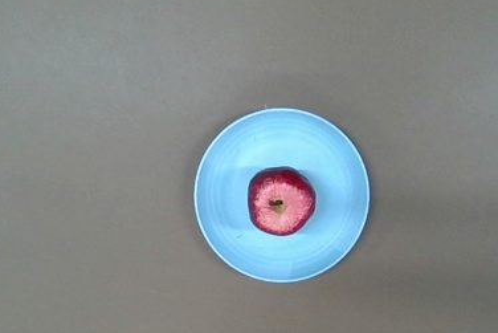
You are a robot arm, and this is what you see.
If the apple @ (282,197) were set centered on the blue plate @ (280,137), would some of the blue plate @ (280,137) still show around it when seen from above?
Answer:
yes
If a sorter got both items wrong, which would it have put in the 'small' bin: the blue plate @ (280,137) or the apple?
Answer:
the blue plate
